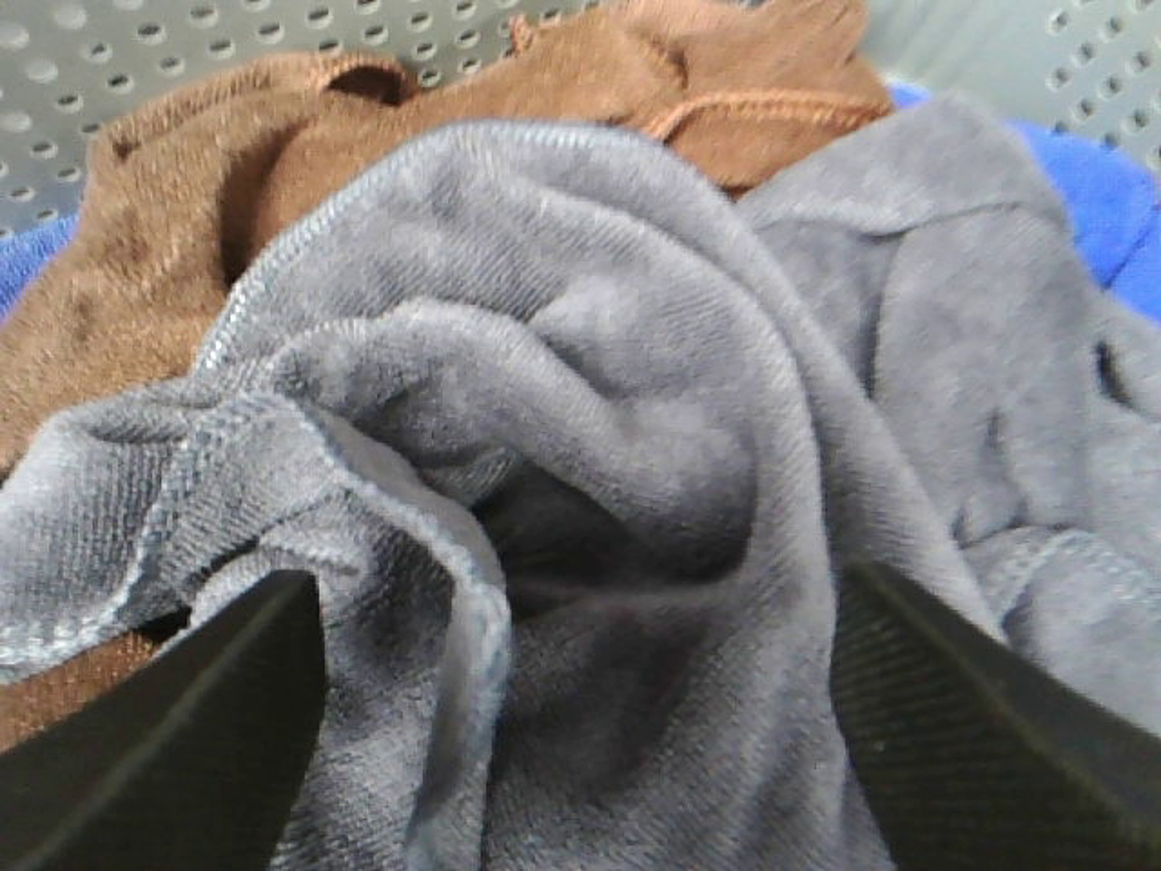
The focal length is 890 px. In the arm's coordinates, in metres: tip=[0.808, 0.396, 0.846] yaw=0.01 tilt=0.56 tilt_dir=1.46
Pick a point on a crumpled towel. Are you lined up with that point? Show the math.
Crumpled towel: pixel (599, 456)
Going straight down, the gripper lands at: (557, 617)
Error right in the picture ≈ 0.007 m
Error up in the picture ≈ 0.027 m
Picture right, in the arm's axes = (cos(yaw), sin(yaw)) = (cos(0.01), sin(0.01)) = (1.000, 0.010)
Picture up, in the arm's axes = (-sin(yaw), cos(yaw)) = (-0.010, 1.000)
Move = error right · picture right + error up · picture up = 0.007 · (1.000, 0.010) + 0.027 · (-0.010, 1.000) = (0.007, 0.027) m
Target = tip + move = (0.808, 0.396) + (0.007, 0.027) = (0.815, 0.423) m
Length of the move = √(0.007² + 0.027²) = 0.028 m
Lined up (within 0.02 m)? 0.028 ≥ 0.02, so no
